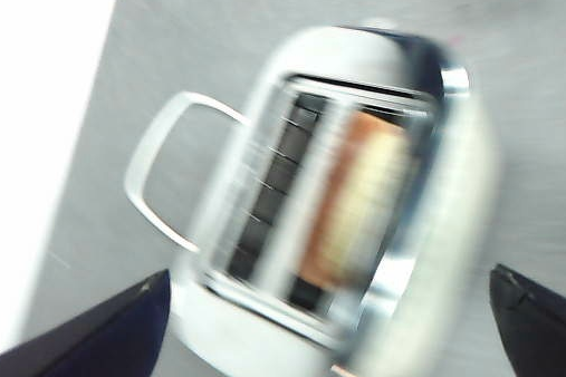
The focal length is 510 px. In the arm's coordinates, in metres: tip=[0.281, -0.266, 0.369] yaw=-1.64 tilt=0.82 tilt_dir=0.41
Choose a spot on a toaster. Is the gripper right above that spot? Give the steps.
Toaster: at (320, 269)
Where the gripper would land: (524, 347)
Error right in the picture ≈ -0.090 m
Error up in the picture ≈ 0.042 m
Picture right, in the arm's axes = (cos(yaw), sin(yaw)) = (cos(-1.64), sin(-1.64)) = (-0.069, -0.998)
Picture up, in the arm's axes = (-sin(yaw), cos(yaw)) = (0.998, -0.069)
Move = error right × picture right + error up × picture up = -0.090 × (-0.069, -0.998) + 0.042 × (0.998, -0.069) = (0.048, 0.087) m
Goal = tip + move = (0.281, -0.266) + (0.048, 0.087) = (0.329, -0.179) m
Distance to move = √(0.048² + 0.087²) = 0.099 m
Lined up (within 0.02 m)? 0.099 ≥ 0.02, so no
